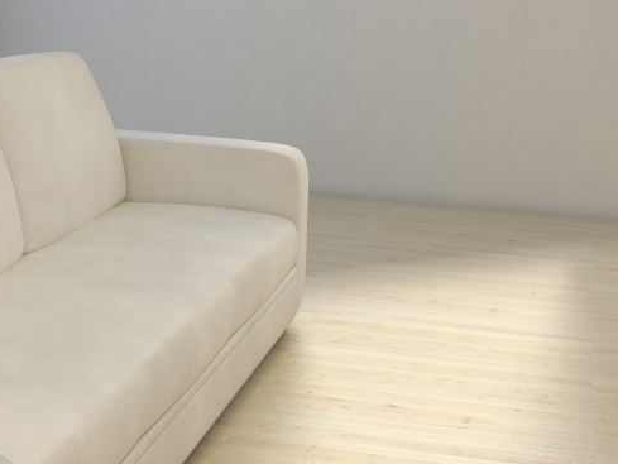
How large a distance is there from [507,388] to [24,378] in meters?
1.48

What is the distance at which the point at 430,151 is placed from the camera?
17.0 ft

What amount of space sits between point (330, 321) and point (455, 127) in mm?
1763

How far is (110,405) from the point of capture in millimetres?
2152

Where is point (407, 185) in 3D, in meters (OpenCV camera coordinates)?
(0.46, -0.22, 5.24)

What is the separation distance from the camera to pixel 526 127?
503 cm

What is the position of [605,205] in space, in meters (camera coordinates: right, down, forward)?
(1.35, -0.12, 5.04)

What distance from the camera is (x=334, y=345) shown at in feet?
11.3

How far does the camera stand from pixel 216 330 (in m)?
2.72

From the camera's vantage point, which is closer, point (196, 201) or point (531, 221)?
point (196, 201)

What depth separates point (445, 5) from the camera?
4984 mm

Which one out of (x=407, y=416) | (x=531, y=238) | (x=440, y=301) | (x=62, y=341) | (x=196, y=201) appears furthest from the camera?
(x=531, y=238)

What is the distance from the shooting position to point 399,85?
513 cm

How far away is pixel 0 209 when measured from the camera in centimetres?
281

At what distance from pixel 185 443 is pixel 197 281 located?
41cm

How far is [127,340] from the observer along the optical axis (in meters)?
2.40

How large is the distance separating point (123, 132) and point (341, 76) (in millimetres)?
1779

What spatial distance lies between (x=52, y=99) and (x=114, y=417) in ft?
4.25

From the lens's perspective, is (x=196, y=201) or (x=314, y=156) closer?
(x=196, y=201)

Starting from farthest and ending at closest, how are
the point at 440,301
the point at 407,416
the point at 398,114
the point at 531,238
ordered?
the point at 398,114 > the point at 531,238 > the point at 440,301 > the point at 407,416

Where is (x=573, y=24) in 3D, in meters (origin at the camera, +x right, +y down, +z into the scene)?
(1.17, -0.92, 4.87)

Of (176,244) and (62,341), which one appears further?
(176,244)

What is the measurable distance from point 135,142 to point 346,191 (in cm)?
192
